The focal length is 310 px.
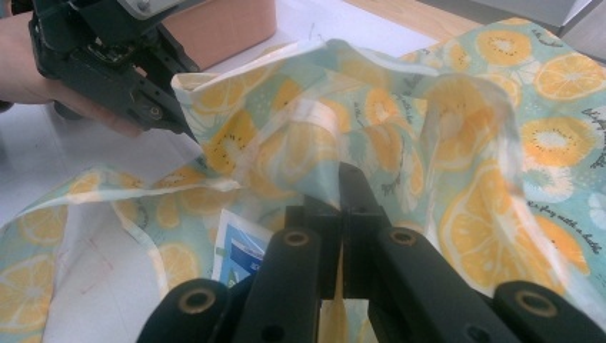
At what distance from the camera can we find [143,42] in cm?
18.9

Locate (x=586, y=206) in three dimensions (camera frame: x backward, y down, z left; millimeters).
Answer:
(-209, 24, -193)

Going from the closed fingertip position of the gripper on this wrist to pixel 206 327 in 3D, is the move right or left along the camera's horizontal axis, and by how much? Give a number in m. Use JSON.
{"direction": "left", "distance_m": 0.024}

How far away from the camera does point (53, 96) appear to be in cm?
19.5

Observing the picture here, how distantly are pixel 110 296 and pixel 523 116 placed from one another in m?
0.34

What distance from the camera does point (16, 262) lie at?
0.679 feet

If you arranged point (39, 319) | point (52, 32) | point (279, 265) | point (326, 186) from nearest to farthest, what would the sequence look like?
1. point (279, 265)
2. point (326, 186)
3. point (52, 32)
4. point (39, 319)

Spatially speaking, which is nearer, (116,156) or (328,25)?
(116,156)

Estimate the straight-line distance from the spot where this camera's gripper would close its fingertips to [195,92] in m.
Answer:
0.08

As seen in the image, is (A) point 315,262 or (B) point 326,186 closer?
(A) point 315,262

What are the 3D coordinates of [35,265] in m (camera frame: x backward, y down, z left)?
(-0.211, 0.064, 0.183)

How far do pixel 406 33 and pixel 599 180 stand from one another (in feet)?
0.80

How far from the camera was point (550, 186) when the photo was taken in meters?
0.22

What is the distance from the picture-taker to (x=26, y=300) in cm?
20.1

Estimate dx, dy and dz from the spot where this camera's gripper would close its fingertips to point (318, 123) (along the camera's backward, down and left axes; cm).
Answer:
(-0.6, -2.5, 0.3)

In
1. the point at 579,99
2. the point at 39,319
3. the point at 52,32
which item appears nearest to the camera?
the point at 52,32

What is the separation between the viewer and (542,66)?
27.2 cm

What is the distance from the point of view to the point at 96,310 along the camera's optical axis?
0.20 meters

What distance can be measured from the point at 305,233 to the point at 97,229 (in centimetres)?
23.2

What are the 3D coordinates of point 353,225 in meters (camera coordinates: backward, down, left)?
(-0.079, 0.014, -0.013)

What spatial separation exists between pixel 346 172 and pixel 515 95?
242mm

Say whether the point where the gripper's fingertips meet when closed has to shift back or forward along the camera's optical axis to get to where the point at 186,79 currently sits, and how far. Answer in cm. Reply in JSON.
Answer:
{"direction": "forward", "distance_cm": 4.0}

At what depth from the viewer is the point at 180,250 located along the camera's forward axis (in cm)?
21.7

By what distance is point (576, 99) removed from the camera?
24.8 centimetres

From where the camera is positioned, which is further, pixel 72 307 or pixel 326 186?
pixel 72 307

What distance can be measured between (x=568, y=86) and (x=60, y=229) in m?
0.42

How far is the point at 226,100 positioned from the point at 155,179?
15.3 cm
